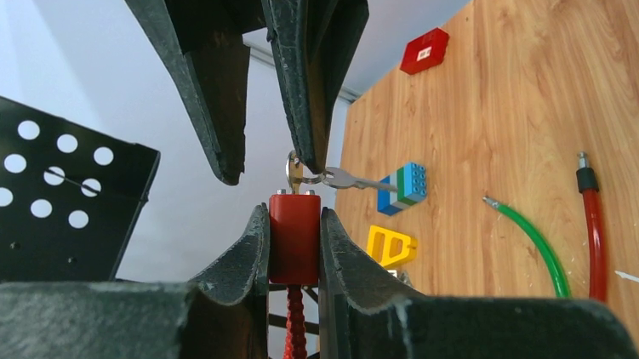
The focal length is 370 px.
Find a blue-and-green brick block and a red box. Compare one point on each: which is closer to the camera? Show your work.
Blue-and-green brick block: at (407, 178), depth ~ 63.9 cm
Red box: at (425, 52), depth ~ 74.5 cm
Comparison: 63.9 < 74.5
Closer: blue-and-green brick block
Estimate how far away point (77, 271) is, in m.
0.46
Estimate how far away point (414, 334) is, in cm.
3.3
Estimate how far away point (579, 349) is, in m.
0.03
